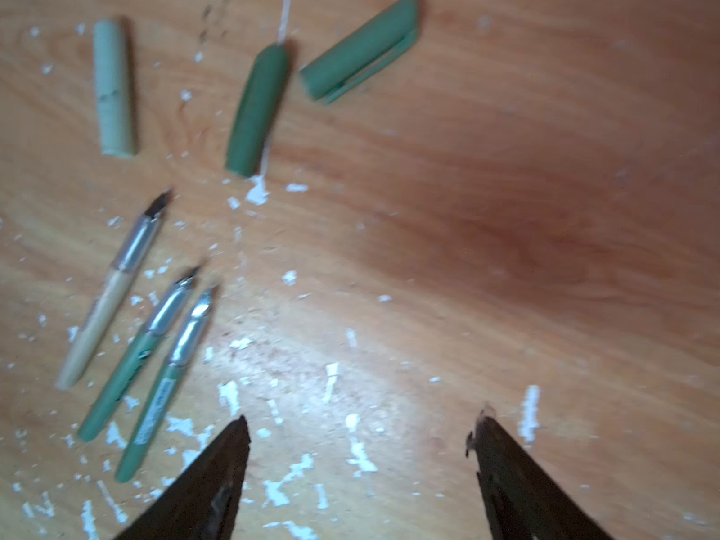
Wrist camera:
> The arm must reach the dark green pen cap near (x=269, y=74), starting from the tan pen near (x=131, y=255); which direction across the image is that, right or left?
right
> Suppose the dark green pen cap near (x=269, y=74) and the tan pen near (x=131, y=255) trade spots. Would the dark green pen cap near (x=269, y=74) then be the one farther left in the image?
yes
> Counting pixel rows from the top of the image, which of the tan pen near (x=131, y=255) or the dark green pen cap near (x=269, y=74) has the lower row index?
the dark green pen cap
